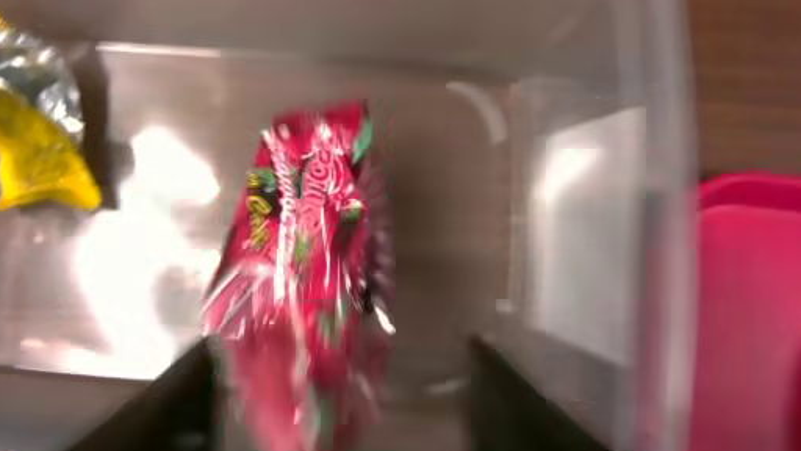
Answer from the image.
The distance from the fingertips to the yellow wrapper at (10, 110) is 0.199 meters.
